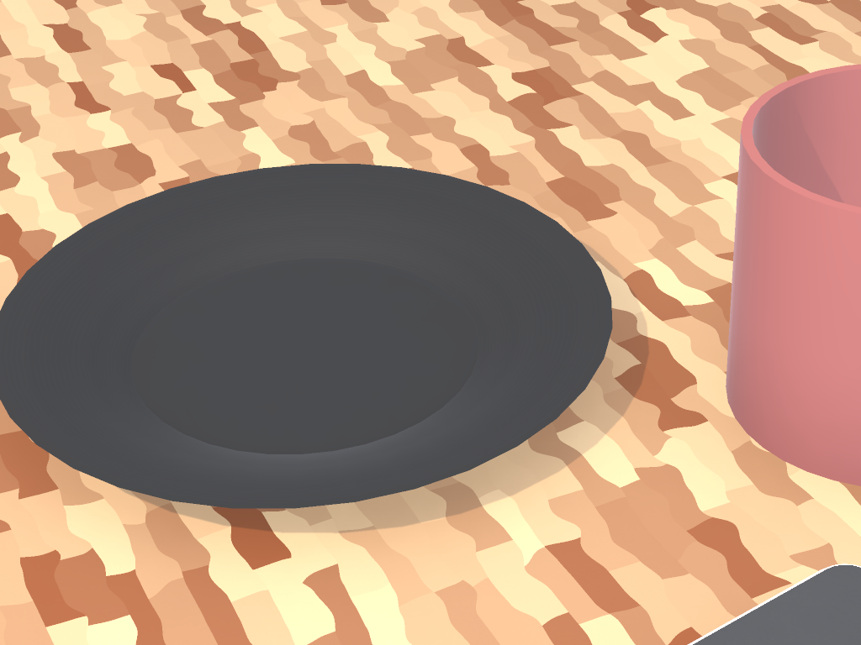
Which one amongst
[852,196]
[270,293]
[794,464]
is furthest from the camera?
[270,293]

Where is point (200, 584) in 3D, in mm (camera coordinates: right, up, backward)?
(-60, -68, -493)

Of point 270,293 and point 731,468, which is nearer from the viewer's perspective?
point 731,468

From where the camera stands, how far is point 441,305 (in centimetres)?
59.3

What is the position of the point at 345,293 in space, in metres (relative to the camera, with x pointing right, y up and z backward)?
(-0.027, 0.009, -0.600)

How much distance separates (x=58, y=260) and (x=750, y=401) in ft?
0.731

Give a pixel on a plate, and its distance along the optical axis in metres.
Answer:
(302, 336), 0.581 metres

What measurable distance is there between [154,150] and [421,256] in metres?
0.135

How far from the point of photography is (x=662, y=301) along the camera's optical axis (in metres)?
0.597

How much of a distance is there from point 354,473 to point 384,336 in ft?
0.260

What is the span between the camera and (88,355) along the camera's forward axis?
56.7 centimetres

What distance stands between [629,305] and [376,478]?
0.129 m

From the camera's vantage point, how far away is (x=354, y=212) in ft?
2.063

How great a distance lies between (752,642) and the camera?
0.455m

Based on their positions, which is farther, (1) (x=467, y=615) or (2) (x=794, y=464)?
(2) (x=794, y=464)

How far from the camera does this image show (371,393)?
0.554m

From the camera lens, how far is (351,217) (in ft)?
2.058

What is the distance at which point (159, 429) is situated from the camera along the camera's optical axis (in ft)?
1.772
